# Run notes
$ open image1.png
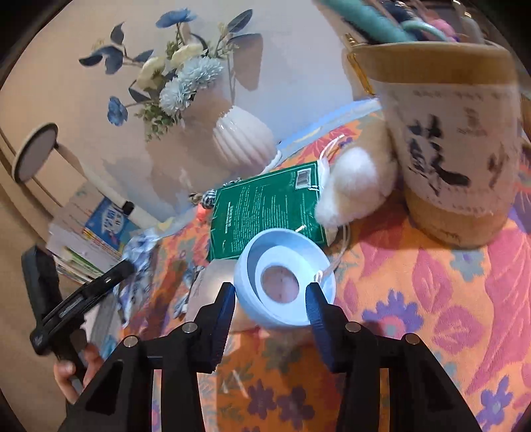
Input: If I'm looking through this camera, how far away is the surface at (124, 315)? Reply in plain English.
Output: Depth: 183mm.
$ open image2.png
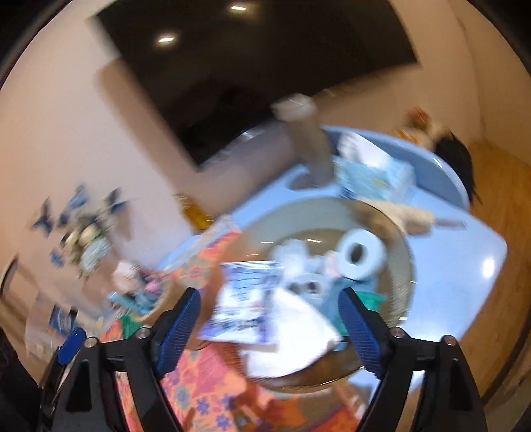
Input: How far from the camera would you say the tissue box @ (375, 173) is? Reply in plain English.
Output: 302mm, roughly.
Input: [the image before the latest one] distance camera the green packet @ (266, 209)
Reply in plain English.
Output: About 191mm.
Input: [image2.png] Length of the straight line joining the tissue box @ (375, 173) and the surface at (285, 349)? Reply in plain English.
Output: My estimate is 298mm.
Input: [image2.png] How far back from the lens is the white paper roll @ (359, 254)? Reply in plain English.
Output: Approximately 253mm.
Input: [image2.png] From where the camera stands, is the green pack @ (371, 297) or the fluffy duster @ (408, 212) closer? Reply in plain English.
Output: The green pack is in front.
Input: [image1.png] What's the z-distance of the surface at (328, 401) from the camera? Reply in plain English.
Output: Approximately 91mm.
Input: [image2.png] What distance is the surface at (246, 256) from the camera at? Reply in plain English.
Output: The camera is 337mm from the surface at (246, 256).
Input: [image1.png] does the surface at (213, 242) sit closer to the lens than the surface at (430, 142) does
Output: No.
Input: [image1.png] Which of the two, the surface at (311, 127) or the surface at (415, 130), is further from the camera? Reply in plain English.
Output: The surface at (311, 127) is the farther one.
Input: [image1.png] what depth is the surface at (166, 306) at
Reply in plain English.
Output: The camera is 271mm from the surface at (166, 306).
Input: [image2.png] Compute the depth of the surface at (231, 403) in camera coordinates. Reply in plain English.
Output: It's 212mm away.
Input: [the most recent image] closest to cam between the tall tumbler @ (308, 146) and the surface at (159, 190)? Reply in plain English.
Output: The closer one is the tall tumbler @ (308, 146).
